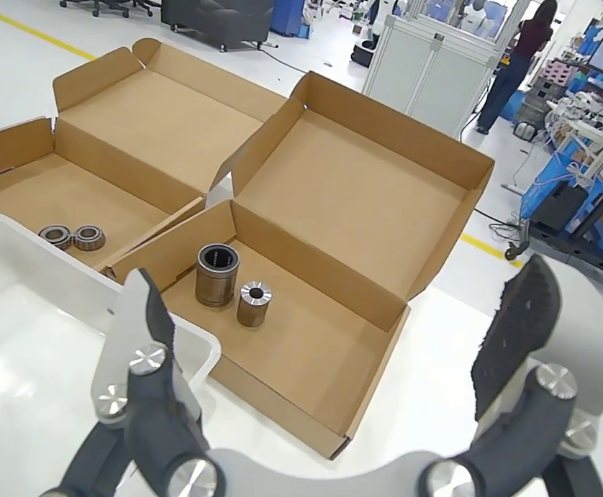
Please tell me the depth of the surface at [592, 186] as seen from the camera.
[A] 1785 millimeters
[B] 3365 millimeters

A

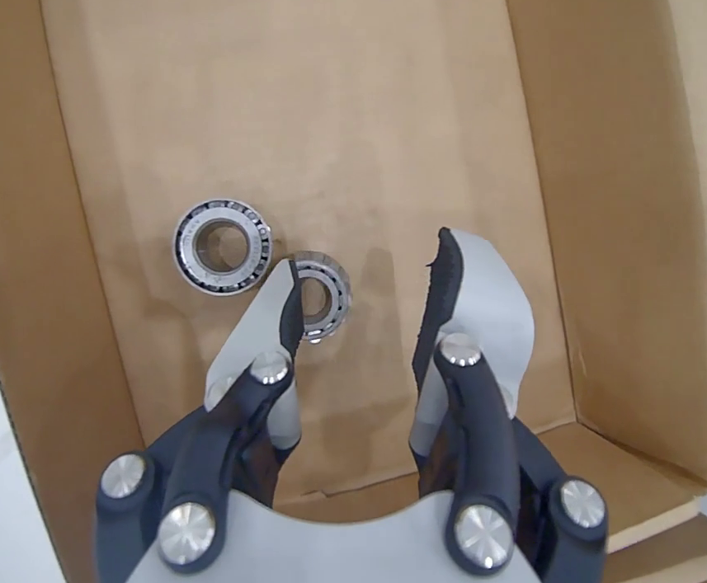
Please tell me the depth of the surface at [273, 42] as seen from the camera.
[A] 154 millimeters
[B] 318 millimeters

A

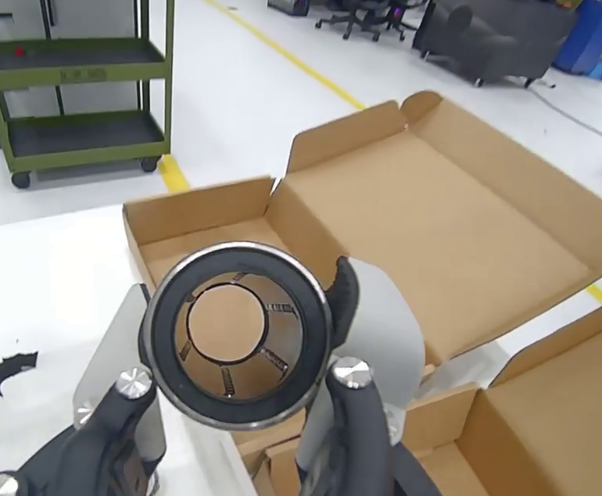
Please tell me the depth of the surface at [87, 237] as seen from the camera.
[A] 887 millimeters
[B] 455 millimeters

B

